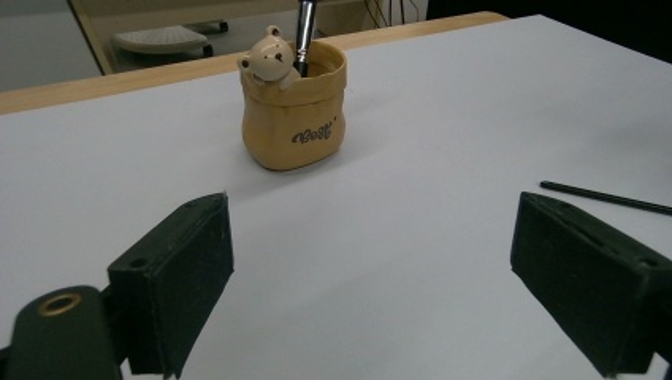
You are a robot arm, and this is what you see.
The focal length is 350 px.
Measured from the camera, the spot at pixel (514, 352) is 18 centimeters away.
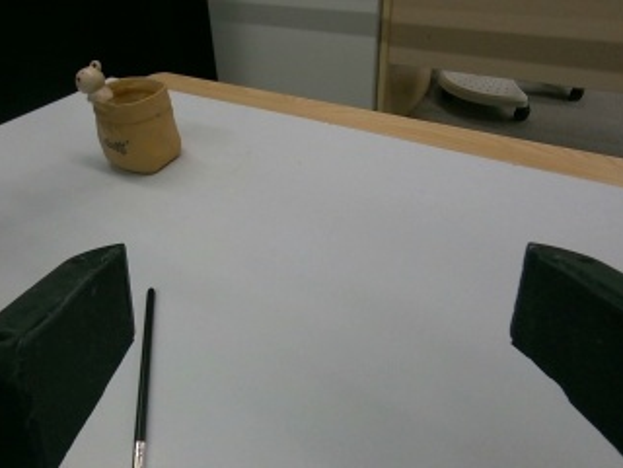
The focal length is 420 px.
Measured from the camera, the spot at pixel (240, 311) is 29 centimeters away.
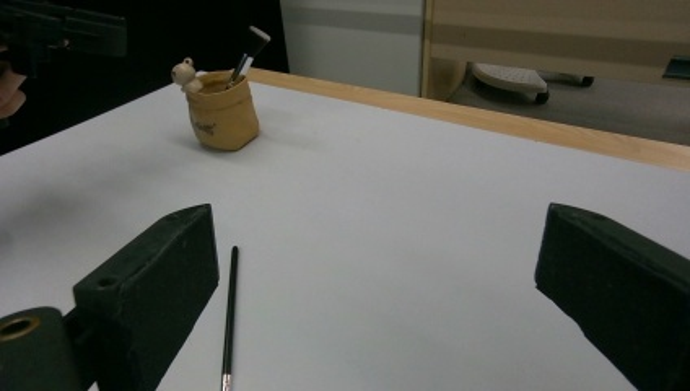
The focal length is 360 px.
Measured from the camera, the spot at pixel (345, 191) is 36 centimeters away.
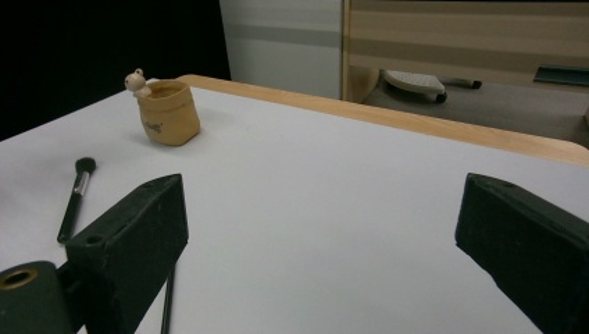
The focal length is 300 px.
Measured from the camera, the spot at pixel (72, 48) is 112 centimeters away.
